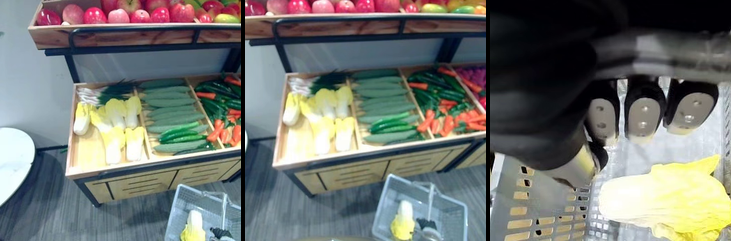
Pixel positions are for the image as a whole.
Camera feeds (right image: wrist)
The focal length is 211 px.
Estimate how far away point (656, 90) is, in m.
0.081
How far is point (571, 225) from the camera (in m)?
0.307
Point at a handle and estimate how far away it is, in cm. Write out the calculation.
Location: (718, 44)
Edge pixels: (707, 33), (709, 81)
Size in the image = √((709 − 707)² + (81 − 33)²) = 48 px
Physical size ≈ 1.5 cm
Depth = focal length × physical size / size in the image = 211 × 1.5 / 48 = 6.6 cm
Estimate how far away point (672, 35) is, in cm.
6.4
